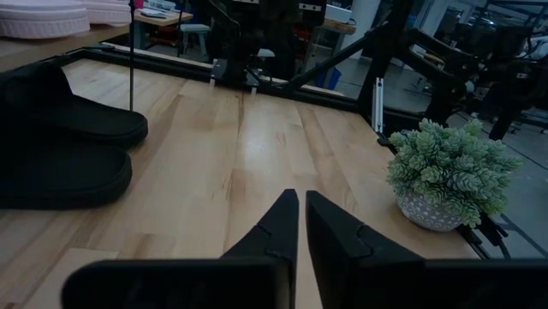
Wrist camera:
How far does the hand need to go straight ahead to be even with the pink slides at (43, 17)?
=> 15.5cm in the pointing direction.
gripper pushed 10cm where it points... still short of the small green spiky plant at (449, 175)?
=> Yep.
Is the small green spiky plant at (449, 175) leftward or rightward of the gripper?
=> Going by the photo, right.
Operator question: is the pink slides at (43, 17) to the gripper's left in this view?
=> Yep.
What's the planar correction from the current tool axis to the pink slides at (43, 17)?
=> In the tool frame, pointing the fingers straight at the pink slides at (43, 17) calls for a shift of 20.3cm to the left and 8.6cm up.
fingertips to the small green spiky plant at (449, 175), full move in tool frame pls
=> Move 19.9cm to the right, 7.9cm down and 20.9cm forward.
